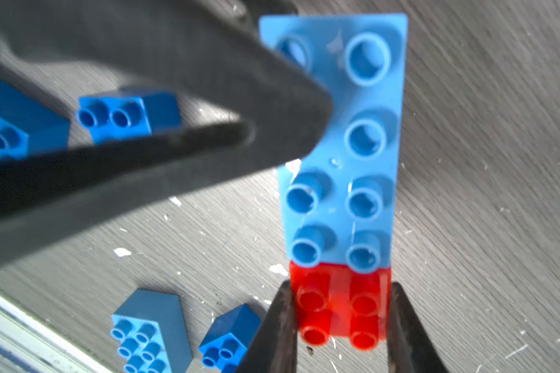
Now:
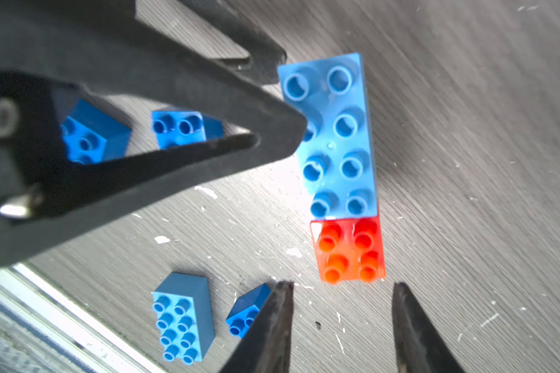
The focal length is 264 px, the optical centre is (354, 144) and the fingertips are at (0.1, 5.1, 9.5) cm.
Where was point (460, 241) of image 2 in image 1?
[484, 260]
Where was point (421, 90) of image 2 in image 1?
[440, 67]
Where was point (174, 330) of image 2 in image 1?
[140, 357]
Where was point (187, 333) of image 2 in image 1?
[155, 361]
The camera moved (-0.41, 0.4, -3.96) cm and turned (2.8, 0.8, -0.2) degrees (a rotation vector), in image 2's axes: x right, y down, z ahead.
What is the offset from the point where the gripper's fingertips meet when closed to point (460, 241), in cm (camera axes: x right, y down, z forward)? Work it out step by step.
Match in image 1: (484, 260)
Lens distortion: small
Corrected for the turn = (484, 260) rotated by (-2.8, -0.8, 0.2) degrees = (482, 275)
Shift in y = 275 - 241 = 34 px
Pixels from centre = 275 - 144 = 131 px
Depth = (focal length * move down - pixels from centre * move ahead) / shift = (264 * 0.4 - 131 * (-3.96)) / 34 = (105.6 - (-518.76)) / 34 = 624.36 / 34 = 18.4 cm
Right of the camera: about 7.4 cm
Down from the camera: about 6.3 cm
From the fingertips = (right, down, depth) - fingertips = (7.4, 6.3, 18.4) - (0.1, 5.1, 9.5) = (7.3, 1.2, 8.9) cm
Would the fingertips close on that exact spot? no
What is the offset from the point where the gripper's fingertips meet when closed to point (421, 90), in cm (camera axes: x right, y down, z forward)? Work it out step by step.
Match in image 1: (440, 67)
Lens distortion: small
Corrected for the turn = (440, 67) rotated by (-2.8, -0.8, 0.2) degrees = (435, 81)
Shift in x = 435 - 421 = 14 px
Pixels from centre = 435 - 354 = 81 px
Depth = (focal length * move right - pixels from centre * move ahead) / shift = (264 * (-0.41) - 81 * (-3.96)) / 14 = (-108.24 - (-320.76)) / 14 = 212.52 / 14 = 15.2 cm
Right of the camera: about 3.9 cm
Down from the camera: about -2.9 cm
From the fingertips = (right, down, depth) - fingertips = (3.9, -2.9, 15.2) - (0.1, 5.1, 9.5) = (3.8, -8.0, 5.7) cm
Would the fingertips close on that exact spot? no
